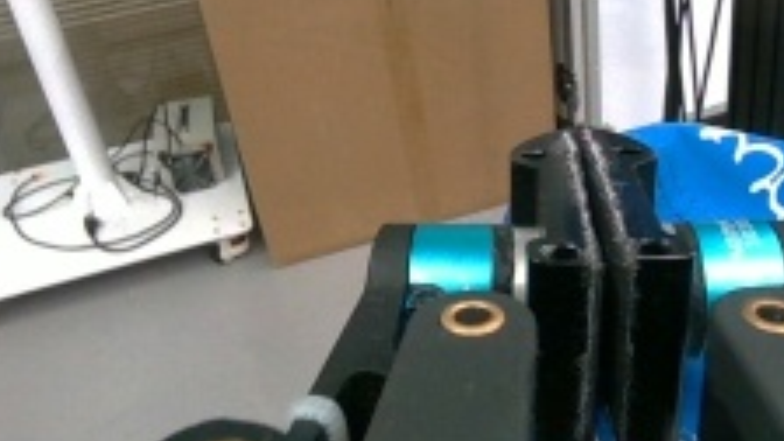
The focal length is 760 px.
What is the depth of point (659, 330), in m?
0.086
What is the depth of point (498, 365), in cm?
6.5
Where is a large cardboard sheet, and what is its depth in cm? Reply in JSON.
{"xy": [369, 12], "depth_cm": 158.9}
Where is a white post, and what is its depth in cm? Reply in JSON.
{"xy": [36, 12], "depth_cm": 160.1}
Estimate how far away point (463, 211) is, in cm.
187.5
